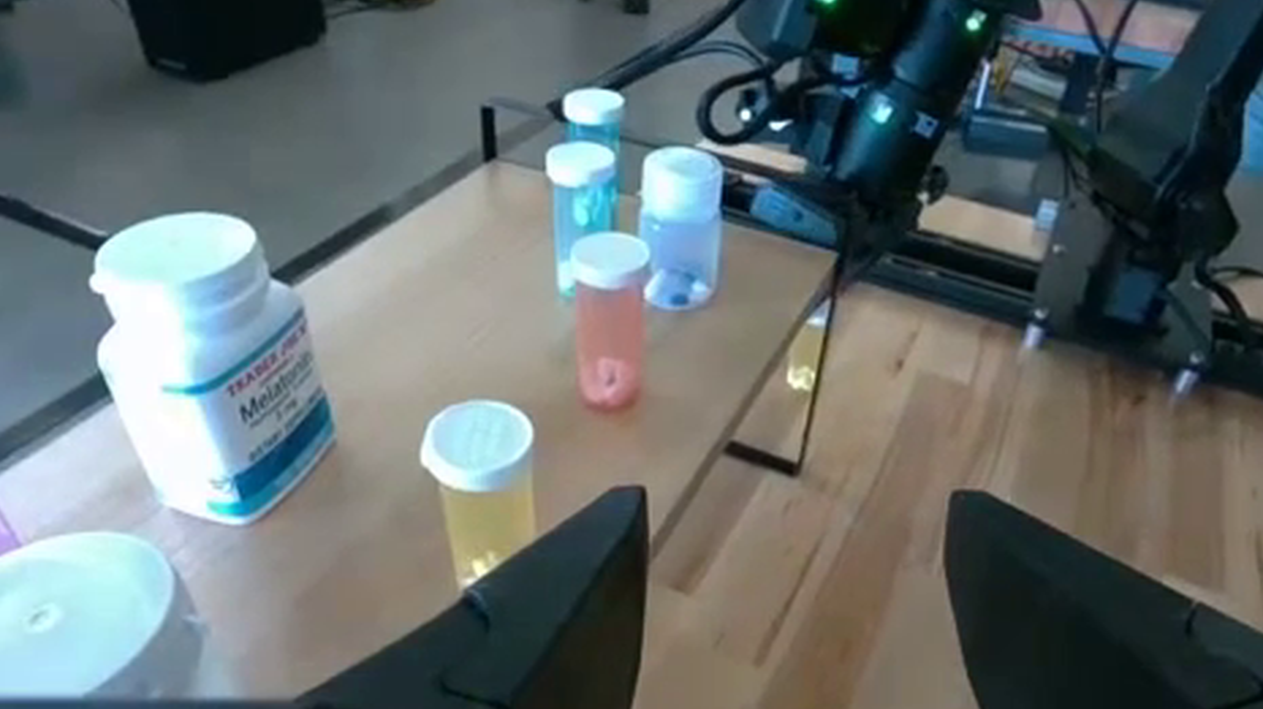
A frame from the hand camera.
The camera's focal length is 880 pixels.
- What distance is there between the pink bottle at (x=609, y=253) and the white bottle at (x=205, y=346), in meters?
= 0.122
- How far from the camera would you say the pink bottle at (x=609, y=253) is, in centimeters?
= 29.4
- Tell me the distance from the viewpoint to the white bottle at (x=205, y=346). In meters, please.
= 0.233
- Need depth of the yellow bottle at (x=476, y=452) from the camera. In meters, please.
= 0.217
